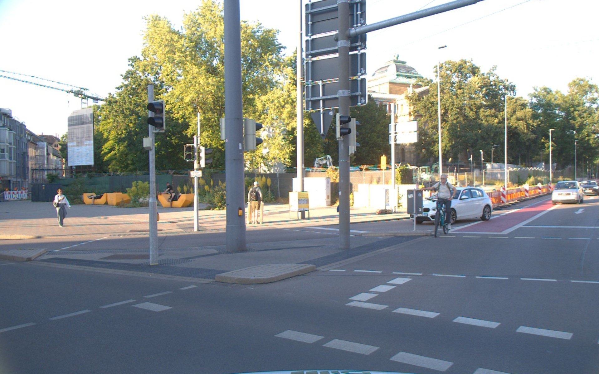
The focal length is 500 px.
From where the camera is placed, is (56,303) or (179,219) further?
(179,219)

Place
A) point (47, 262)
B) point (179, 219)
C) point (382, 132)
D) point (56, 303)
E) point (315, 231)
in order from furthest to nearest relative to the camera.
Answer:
point (382, 132) → point (179, 219) → point (315, 231) → point (47, 262) → point (56, 303)

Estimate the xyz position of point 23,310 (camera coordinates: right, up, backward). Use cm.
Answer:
(-368, -158, -661)

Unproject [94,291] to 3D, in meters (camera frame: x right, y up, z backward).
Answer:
(-3.23, -1.57, -7.75)

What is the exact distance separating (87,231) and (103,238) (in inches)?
128

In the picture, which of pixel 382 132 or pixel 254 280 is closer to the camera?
pixel 254 280

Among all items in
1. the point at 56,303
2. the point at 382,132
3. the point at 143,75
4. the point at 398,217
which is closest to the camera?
the point at 56,303

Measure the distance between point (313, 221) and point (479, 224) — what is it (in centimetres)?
740

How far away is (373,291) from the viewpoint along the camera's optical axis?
7270 mm

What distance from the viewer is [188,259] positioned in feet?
36.7

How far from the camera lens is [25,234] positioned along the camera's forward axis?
19484 millimetres

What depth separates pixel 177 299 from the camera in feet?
23.1

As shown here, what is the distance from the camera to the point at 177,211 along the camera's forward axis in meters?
33.5

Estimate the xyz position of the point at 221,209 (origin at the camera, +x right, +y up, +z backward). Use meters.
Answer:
(-5.48, -1.64, -33.16)

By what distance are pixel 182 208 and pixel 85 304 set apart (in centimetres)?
2970

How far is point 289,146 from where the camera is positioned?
178 feet

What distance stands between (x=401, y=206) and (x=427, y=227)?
1267 cm

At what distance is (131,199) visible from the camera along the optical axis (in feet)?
132

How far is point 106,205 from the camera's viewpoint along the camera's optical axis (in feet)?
138

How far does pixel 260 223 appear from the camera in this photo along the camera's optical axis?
22.3m

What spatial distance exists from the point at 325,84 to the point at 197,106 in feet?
150

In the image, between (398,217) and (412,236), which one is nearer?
(412,236)

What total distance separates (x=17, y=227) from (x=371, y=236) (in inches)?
684
